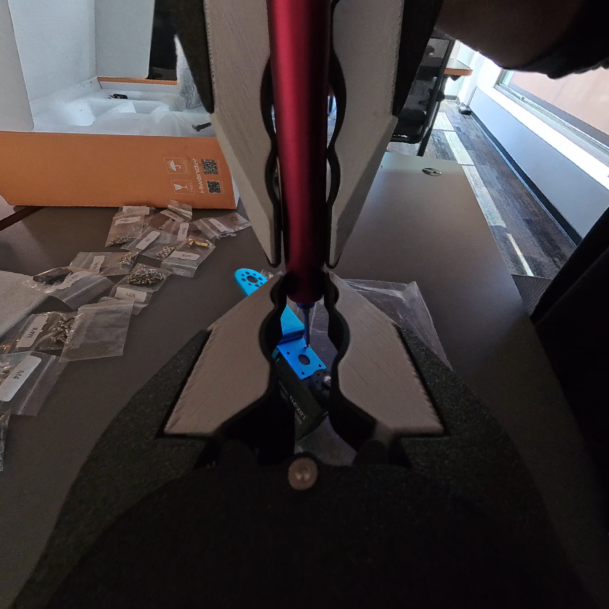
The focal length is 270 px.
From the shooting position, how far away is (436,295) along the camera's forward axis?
10.76 inches

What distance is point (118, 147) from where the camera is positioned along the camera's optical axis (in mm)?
299

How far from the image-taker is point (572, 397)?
0.20 meters

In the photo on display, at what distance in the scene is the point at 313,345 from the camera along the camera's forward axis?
8.79 inches

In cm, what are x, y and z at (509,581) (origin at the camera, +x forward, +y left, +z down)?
(4.0, -3.0, 4.1)

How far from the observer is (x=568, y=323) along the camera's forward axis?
219mm

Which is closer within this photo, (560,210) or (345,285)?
(345,285)

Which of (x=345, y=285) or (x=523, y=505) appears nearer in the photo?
(x=523, y=505)

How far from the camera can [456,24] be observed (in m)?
0.19

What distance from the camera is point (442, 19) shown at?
186 millimetres

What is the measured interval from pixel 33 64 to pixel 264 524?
58.3 centimetres

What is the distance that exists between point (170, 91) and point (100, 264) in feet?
1.42

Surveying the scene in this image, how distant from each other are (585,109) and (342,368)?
321.4 centimetres

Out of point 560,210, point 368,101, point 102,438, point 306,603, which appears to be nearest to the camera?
point 306,603

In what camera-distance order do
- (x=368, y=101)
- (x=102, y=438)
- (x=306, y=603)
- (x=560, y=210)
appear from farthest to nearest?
(x=560, y=210)
(x=368, y=101)
(x=102, y=438)
(x=306, y=603)

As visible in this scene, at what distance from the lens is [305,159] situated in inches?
3.79

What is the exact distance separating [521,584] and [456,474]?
0.02 m

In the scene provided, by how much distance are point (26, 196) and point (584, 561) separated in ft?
1.95

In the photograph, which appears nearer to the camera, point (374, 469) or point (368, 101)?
point (374, 469)

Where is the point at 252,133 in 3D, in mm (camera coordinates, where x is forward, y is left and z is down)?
(102, 20, -66)

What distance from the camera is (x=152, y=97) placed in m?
0.50

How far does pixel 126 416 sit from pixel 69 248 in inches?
12.66

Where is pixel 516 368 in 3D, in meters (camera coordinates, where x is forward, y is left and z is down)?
(0.220, -0.176, 0.052)
